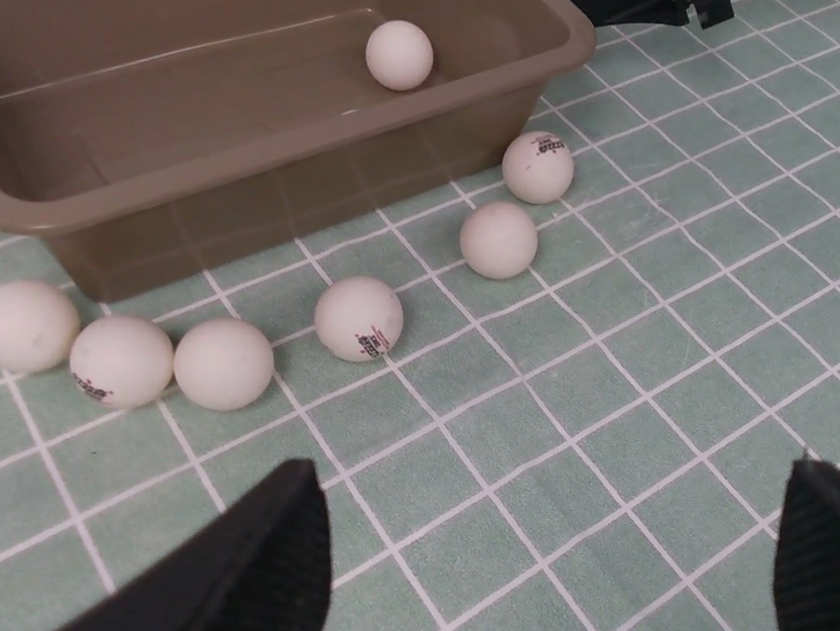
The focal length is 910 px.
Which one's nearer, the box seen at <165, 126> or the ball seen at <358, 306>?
It looks like the ball is nearer.
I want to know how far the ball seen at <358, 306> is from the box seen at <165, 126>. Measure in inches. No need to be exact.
Around 8 in, point to point.
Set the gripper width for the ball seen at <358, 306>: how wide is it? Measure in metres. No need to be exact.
Around 0.04 m across.
